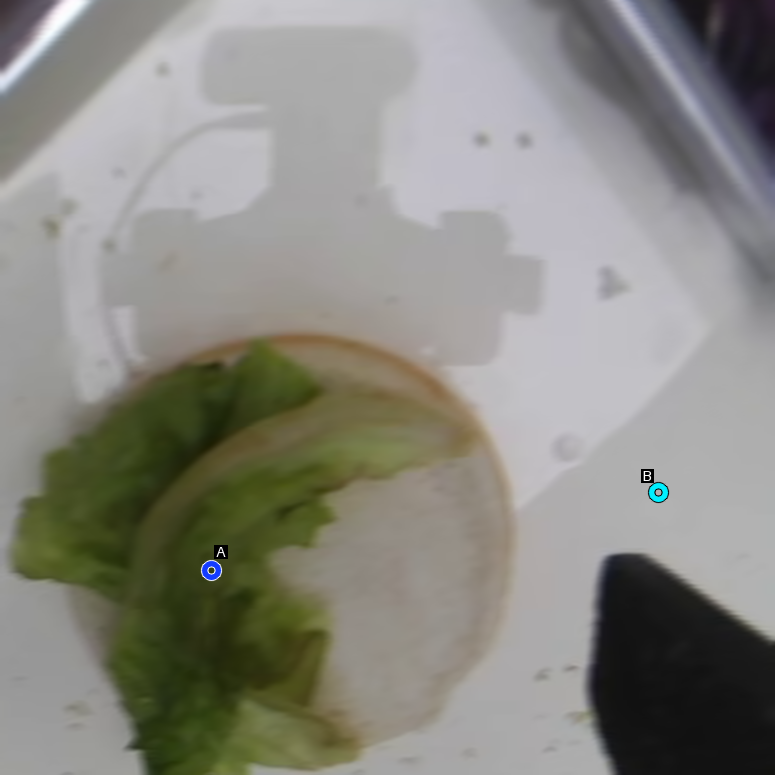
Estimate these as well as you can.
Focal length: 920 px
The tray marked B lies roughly 11.7 cm from the fingertips.
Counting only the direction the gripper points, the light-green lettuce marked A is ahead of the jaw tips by 4.9 cm.
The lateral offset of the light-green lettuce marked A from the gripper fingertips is 1.3 cm left.
